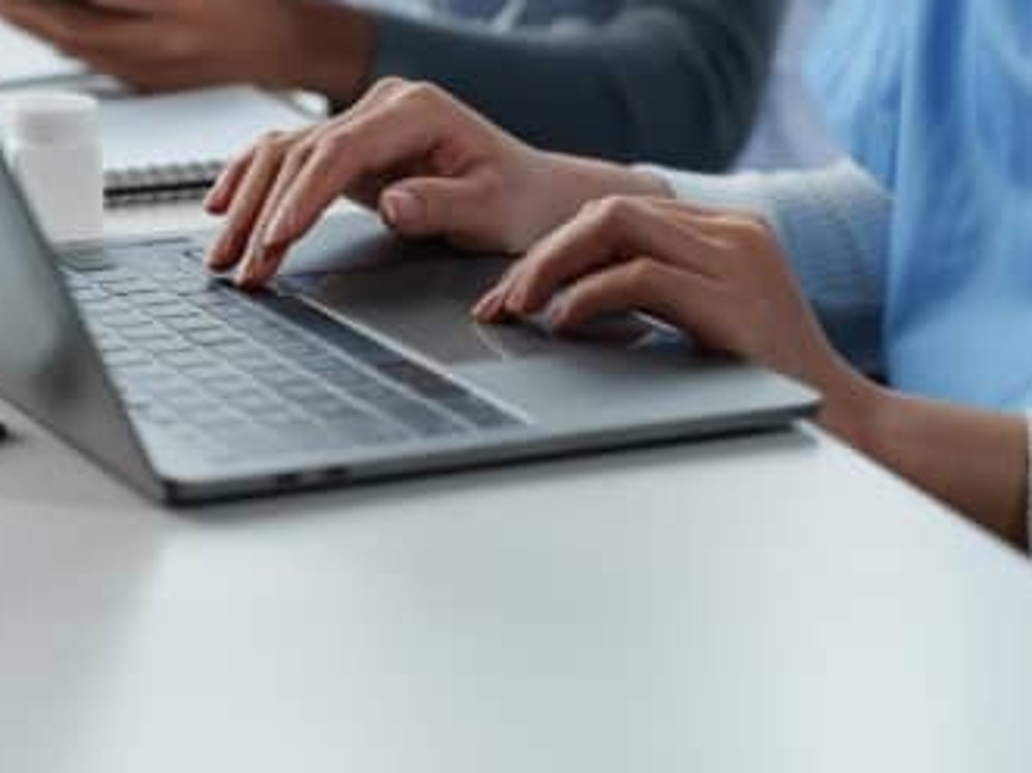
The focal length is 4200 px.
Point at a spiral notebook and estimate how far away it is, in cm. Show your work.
Pixel: (182, 138)
Opposite edges: (107, 163), (291, 104)
Size in the image = √((291 - 107)² + (163 - 104)²) = 193 px
Physical size ≈ 7.6 cm
Depth = focal length × physical size / size in the image = 4200 × 7.6 / 193 = 165.4 cm
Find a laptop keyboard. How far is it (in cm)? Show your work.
Pixel: (254, 366)
Opposite edges: (79, 307), (519, 422)
Size in the image = √((519 - 79)² + (422 - 307)²) = 455 px
Physical size ≈ 13.8 cm
Depth = focal length × physical size / size in the image = 4200 × 13.8 / 455 = 127.4 cm
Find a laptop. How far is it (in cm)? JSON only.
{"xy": [123, 307], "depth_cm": 134.4}
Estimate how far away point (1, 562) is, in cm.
117.0
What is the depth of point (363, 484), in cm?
121.0
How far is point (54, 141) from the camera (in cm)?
147.3
